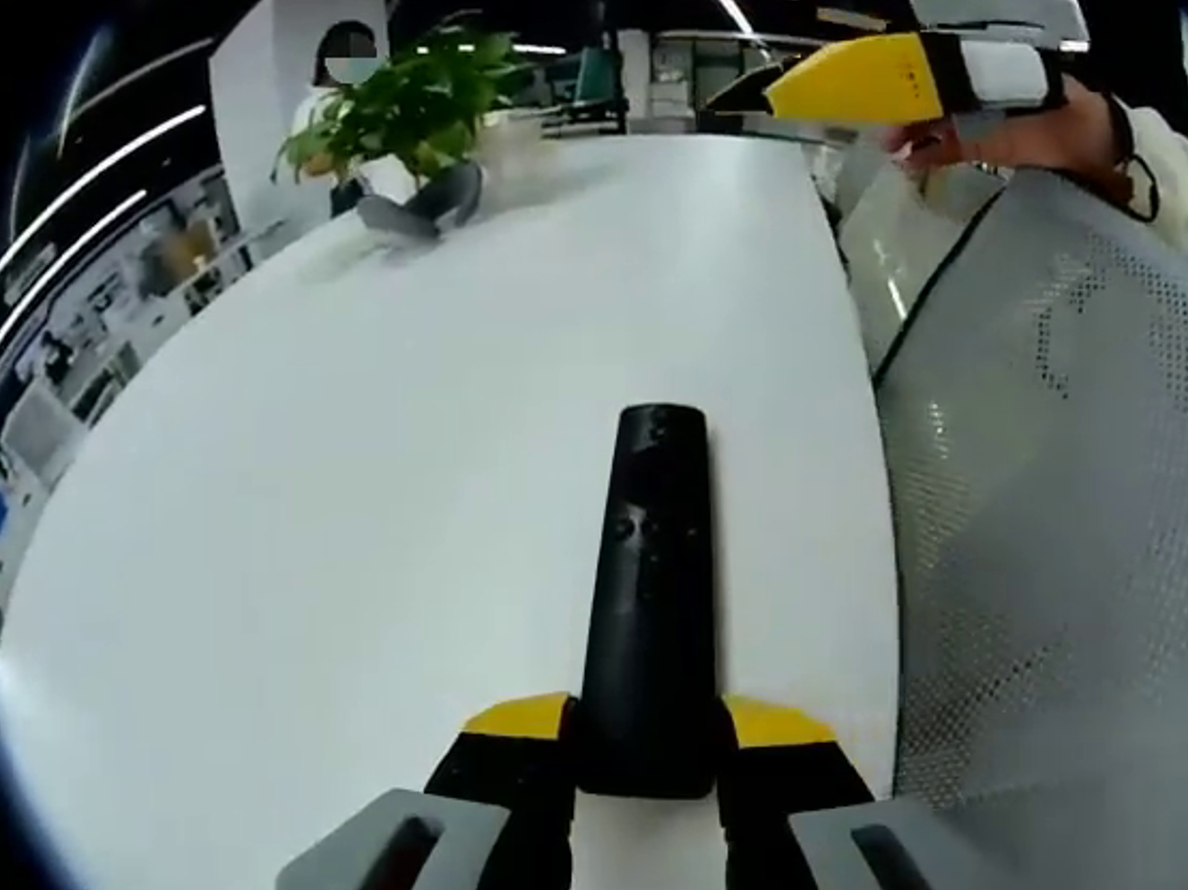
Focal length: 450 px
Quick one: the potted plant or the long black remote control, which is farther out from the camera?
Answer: The potted plant is farther.
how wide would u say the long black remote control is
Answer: Something like 3.4 cm.
